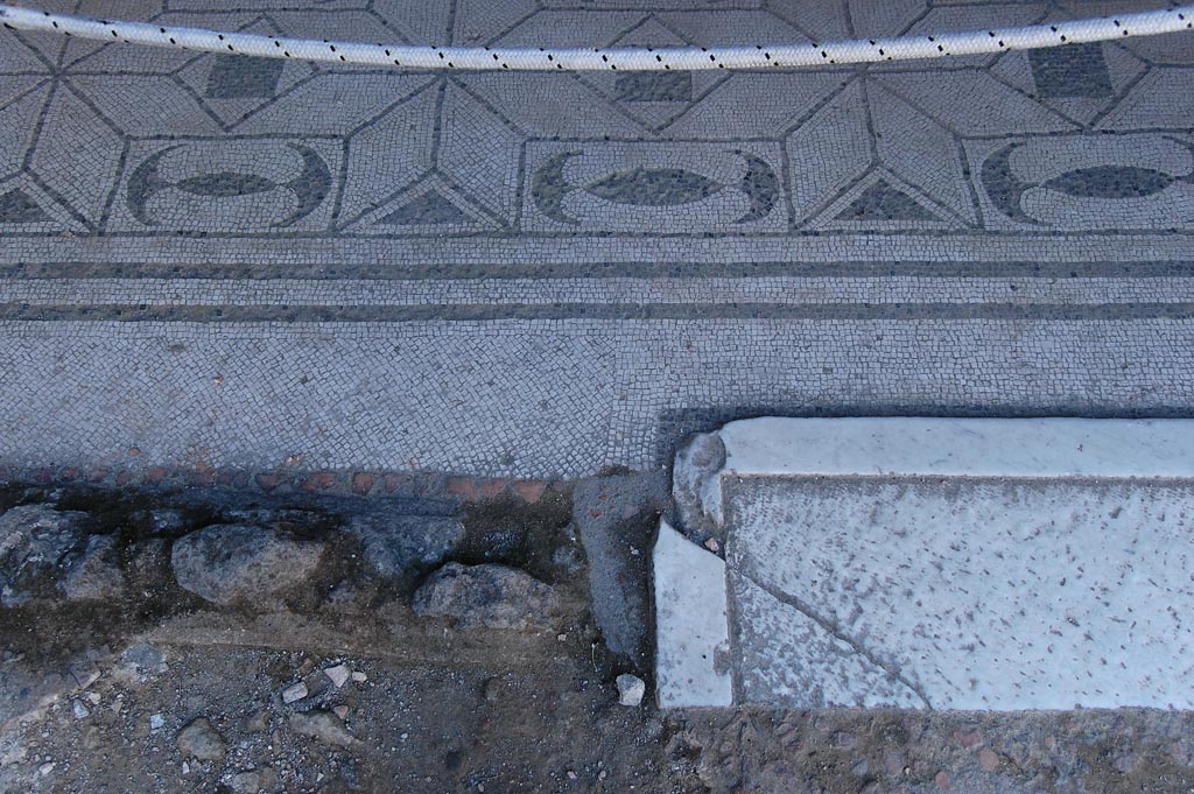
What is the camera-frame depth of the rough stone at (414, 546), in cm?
277.7
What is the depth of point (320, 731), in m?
2.580
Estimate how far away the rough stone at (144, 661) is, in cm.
267.0
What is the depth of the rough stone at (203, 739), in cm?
255.7
